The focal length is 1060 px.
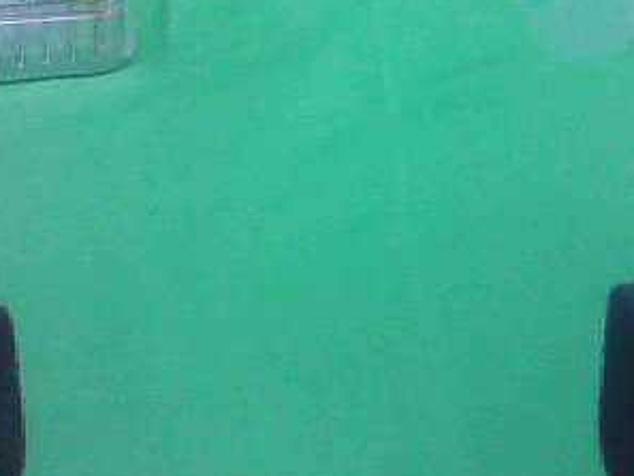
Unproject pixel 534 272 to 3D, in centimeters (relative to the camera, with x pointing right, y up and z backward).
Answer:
(8.0, -1.2, -39.8)

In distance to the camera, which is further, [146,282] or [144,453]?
[146,282]

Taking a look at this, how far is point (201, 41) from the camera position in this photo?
0.451m

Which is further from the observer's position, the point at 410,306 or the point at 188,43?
the point at 188,43

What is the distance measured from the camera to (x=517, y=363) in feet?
1.243

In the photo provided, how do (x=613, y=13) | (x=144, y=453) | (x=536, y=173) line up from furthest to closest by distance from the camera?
(x=613, y=13), (x=536, y=173), (x=144, y=453)

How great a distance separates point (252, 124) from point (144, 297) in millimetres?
86

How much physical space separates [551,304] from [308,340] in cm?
8.9

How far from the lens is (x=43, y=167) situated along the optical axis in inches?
16.37

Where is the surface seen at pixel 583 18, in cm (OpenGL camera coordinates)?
(11.8, 9.7, -46.5)

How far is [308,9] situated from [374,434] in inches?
7.60

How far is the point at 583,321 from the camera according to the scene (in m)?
0.388

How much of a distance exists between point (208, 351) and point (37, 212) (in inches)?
3.47

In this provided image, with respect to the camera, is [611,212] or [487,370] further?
[611,212]

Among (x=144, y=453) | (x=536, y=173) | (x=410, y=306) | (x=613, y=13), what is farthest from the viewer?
(x=613, y=13)

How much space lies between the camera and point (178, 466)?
357 millimetres

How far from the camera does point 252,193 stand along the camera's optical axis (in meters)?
0.412

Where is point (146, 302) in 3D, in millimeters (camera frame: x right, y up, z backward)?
(-61, -22, -387)

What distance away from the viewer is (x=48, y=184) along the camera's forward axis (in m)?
0.412

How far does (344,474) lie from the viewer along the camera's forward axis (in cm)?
35.7

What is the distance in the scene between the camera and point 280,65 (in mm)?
446

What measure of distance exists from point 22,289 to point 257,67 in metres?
0.133
